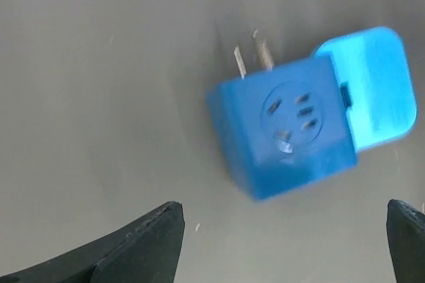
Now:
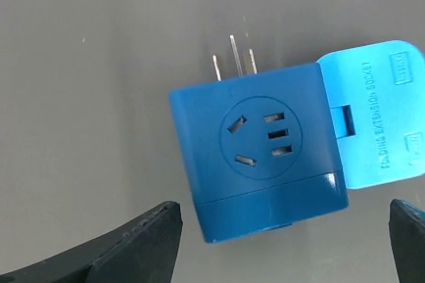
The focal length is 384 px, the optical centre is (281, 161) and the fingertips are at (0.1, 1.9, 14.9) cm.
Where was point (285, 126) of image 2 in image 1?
[310, 105]
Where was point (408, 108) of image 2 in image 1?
[392, 83]
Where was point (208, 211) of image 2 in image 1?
[256, 175]
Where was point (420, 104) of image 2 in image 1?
[400, 80]
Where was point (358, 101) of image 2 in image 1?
[355, 79]
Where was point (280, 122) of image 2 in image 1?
[306, 102]
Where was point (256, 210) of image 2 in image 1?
[292, 172]
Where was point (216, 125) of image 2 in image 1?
[258, 109]
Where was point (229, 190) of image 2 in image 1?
[271, 157]
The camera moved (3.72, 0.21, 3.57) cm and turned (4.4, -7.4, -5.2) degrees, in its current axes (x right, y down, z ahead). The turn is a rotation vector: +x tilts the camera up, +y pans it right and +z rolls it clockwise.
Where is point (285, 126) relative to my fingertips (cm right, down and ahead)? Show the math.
Match in image 1: (310, 105)
Lens distortion: small
Without the rotation = (310, 105) rotated by (-4.4, 7.4, 5.2) degrees = (364, 139)
Shift in x = 364 − 285 = 79 px
Pixels from centre = 364 − 281 = 83 px
Depth = (focal length × move right − pixels from centre × move ahead) ÷ shift = (384 × 3.72 − 83 × 3.57) ÷ 79 = (1428.48 − 296.31) ÷ 79 = 1132.17 ÷ 79 = 14.3 cm
Right of the camera = (x − centre x) × depth ÷ focal length = (285 − 281) × 14.3 ÷ 384 = 0.1 cm
Down from the camera = (y − centre y) × depth ÷ focal length = (126 − 161) × 14.3 ÷ 384 = -1.3 cm
From the fingertips = (right, down, depth) − fingertips = (0.1, -1.3, 14.3) − (0.1, 1.9, 14.9) = (0.0, -3.2, -0.6) cm
Between the fingers? no
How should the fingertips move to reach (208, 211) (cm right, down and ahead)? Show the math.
Match in image 1: (256, 175)
Lens distortion: small
Without the rotation = (256, 175) rotated by (-4.4, 7.4, 5.2) degrees = (303, 205)
Shift in x = 303 − 208 = 95 px
Pixels from centre = 303 − 281 = 22 px
Depth = (focal length × move right − pixels from centre × move ahead) ÷ shift = (384 × 3.72 − 22 × 3.57) ÷ 95 = (1428.48 − 78.54) ÷ 95 = 1349.94 ÷ 95 = 14.2 cm
Right of the camera = (x − centre x) × depth ÷ focal length = (208 − 281) × 14.2 ÷ 384 = -2.7 cm
Down from the camera = (y − centre y) × depth ÷ focal length = (211 − 161) × 14.2 ÷ 384 = 1.8 cm
From the fingertips = (right, down, depth) − fingertips = (-2.7, 1.8, 14.2) − (0.1, 1.9, 14.9) = (-2.8, -0.1, -0.7) cm
Between the fingers? maybe
